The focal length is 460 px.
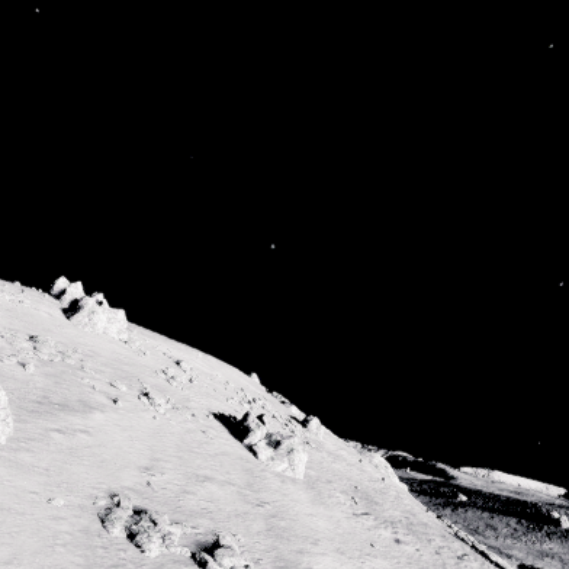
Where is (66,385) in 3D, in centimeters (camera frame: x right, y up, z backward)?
(-1409, -663, -2808)

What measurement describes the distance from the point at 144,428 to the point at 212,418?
10850 mm

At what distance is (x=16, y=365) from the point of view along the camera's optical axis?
89.3 ft

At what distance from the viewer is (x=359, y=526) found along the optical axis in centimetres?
3178

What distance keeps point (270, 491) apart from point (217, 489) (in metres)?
5.44

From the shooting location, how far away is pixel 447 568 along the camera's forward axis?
30.9 metres

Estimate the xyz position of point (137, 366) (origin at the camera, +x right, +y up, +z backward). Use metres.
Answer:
(-13.53, -7.69, -40.55)

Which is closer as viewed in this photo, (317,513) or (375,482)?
(317,513)

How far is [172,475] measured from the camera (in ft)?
77.7

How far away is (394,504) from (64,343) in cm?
3320

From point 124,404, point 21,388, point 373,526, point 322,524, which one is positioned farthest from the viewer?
point 373,526

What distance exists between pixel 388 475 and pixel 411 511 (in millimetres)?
28171

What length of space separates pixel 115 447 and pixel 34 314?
70.5 feet

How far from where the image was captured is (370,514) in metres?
36.2

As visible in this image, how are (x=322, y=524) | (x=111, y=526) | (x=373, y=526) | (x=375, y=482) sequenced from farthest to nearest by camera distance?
(x=375, y=482) → (x=373, y=526) → (x=322, y=524) → (x=111, y=526)

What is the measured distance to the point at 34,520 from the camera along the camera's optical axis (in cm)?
1452

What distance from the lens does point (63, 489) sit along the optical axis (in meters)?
17.2

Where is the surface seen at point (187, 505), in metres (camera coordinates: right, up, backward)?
(-4.70, -10.72, -21.34)

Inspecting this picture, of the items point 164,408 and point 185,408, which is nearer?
point 164,408

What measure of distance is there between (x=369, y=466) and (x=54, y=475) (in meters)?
55.6

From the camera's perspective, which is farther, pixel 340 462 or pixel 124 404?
pixel 340 462

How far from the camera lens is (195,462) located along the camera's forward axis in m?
27.1

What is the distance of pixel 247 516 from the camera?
23694mm
